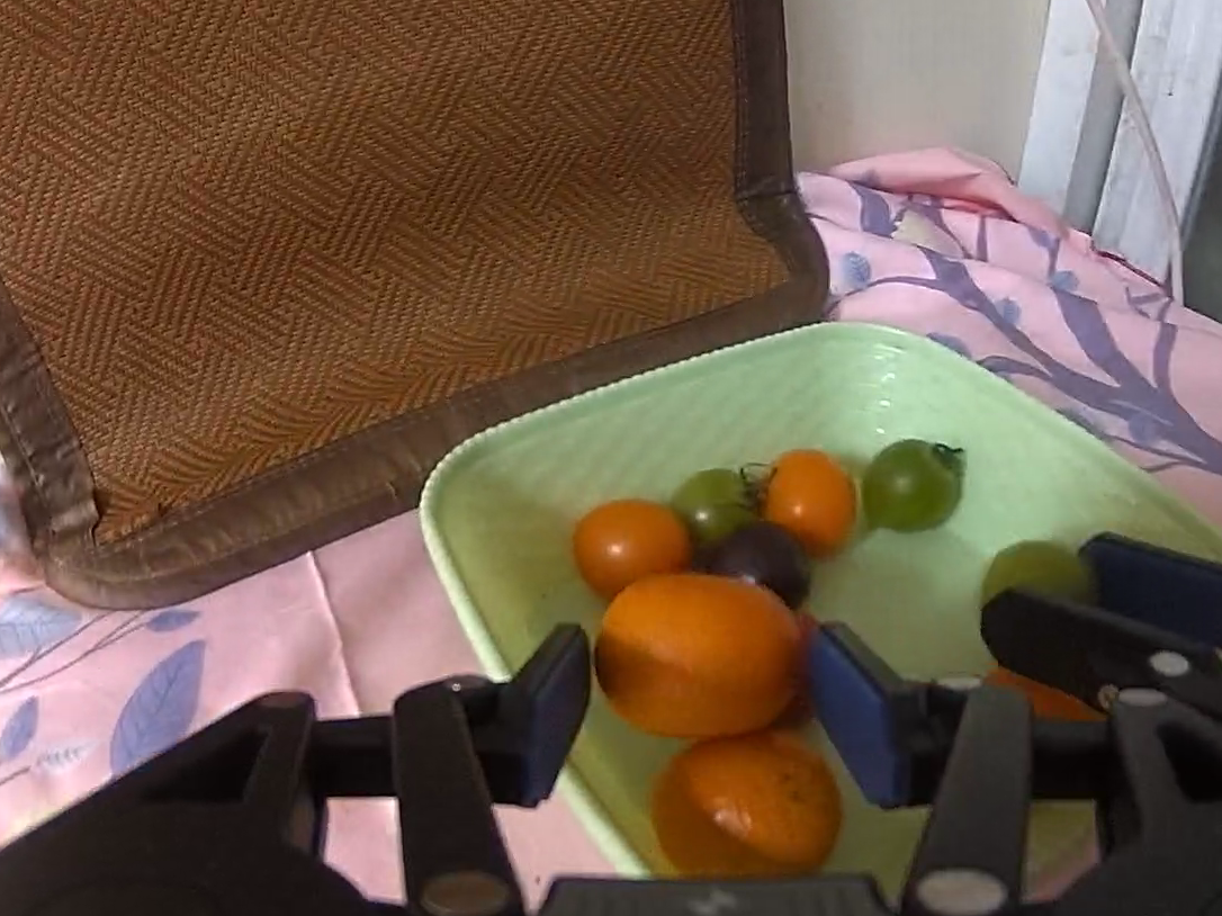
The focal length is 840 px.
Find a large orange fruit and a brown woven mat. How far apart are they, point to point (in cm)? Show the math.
Large orange fruit: pixel (699, 655), depth ≈ 15.2 cm
Brown woven mat: pixel (332, 102), depth ≈ 26.6 cm
Offset across the image ≈ 21.4 cm
Depth offset = 26.6 - 15.2 = 11.4 cm
Distance = √(offset across the image² + depth offset²) = √(21.4² + 11.4²) = 24.2 cm
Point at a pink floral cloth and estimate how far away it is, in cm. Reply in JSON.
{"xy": [1200, 373], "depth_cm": 35.9}
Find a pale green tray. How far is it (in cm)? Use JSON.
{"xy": [1030, 441], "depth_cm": 24.1}
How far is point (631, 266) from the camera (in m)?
0.375
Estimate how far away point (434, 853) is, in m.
0.065
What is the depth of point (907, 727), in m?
0.103
